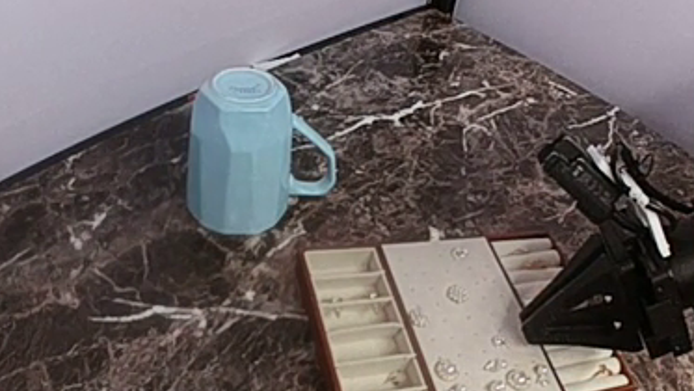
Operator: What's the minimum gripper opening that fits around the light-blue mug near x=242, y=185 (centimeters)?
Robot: about 10.6 cm
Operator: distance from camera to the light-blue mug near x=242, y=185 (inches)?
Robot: about 18.0 in
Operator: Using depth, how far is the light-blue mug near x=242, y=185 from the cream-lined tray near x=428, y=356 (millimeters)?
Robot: about 179 mm
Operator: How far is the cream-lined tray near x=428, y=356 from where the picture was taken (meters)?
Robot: about 0.405 m
